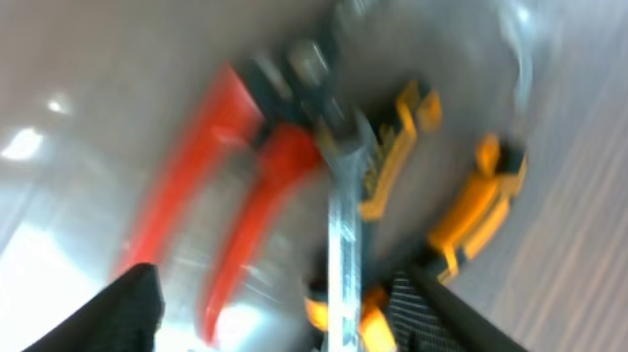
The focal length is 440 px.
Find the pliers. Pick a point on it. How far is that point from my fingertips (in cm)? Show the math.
Where the fingertips would meet: pixel (276, 284), depth ≈ 9.5 cm
Pliers: pixel (269, 101), depth ≈ 16.3 cm
Forward = object depth - fingertip depth = 16.3 - 9.5 = 6.8 cm
Right of the fingertips ≈ -0.3 cm
Down from the fingertips ≈ -4.4 cm
Total distance = √(forward² + right² + down²) = √(6.8² + (-0.3)² + (-4.4)²) = 8.1 cm
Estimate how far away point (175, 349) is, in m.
0.180
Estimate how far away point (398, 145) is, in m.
0.176
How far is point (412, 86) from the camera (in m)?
0.184
